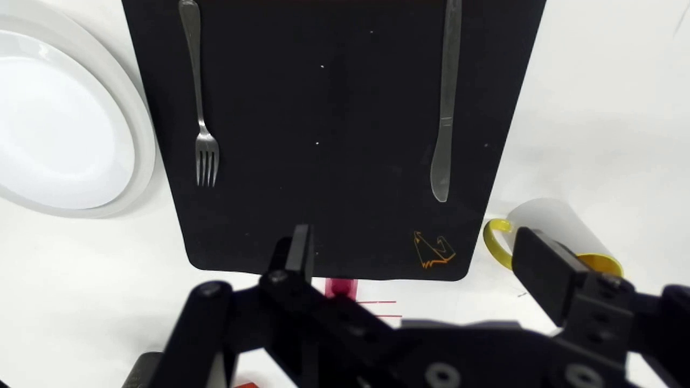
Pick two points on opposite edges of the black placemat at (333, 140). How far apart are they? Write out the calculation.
True span ≈ 36.8 cm
Edge pixels: (157, 140), (505, 140)
Span in pixels = 505 - 157 = 348 px
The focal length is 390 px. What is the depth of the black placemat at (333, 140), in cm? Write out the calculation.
Distance from the camera = focal length · true span / span in pixels = 390 · 36.8 / 348 = 41.2 cm
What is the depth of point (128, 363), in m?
0.65
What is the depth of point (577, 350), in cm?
8.4
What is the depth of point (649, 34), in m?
0.36
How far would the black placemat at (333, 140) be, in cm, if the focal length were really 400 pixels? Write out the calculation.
Distance from the camera = focal length · true span / span in pixels = 400 · 36.8 / 348 = 42.3 cm
